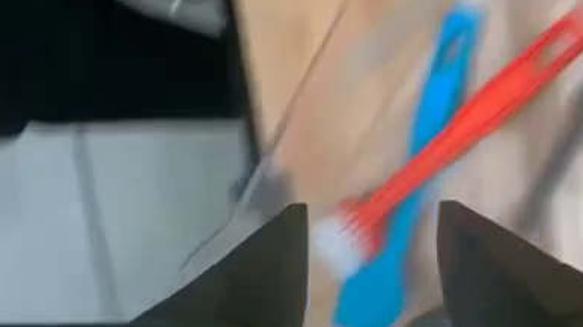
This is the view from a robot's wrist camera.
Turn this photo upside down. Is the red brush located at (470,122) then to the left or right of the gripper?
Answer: left
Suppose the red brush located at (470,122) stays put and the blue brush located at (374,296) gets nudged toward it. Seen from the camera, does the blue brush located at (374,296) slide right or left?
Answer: right
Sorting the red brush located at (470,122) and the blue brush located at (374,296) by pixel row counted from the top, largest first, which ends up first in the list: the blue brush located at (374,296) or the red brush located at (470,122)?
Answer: the blue brush
